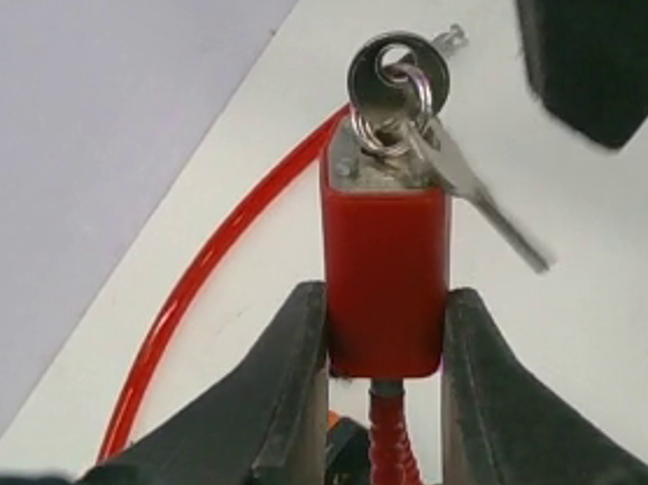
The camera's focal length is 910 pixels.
What is the distance between the camera and the key located at 432,143? Answer in inches. Answer: 4.9 in.
What gripper opening do I need for the red lock? Answer in inches. Answer: 0.7 in.
Guess how far the red lock is from the lens. Answer in inches. Answer: 4.8 in.
